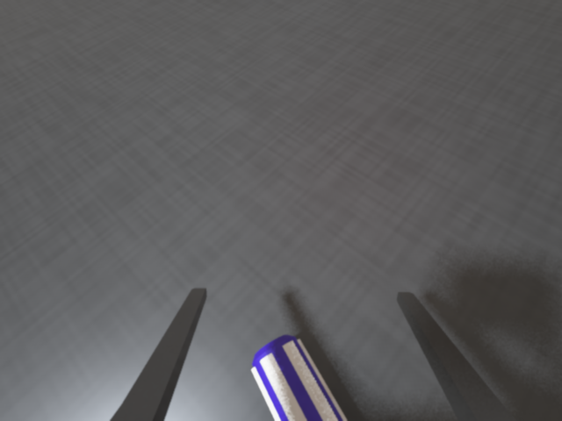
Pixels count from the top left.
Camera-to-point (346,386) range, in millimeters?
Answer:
~153 mm
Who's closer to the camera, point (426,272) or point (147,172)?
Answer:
point (426,272)
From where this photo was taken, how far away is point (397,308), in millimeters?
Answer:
~172 mm
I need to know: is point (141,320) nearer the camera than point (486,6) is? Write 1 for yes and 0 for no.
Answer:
1
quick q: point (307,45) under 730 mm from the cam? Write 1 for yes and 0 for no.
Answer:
1
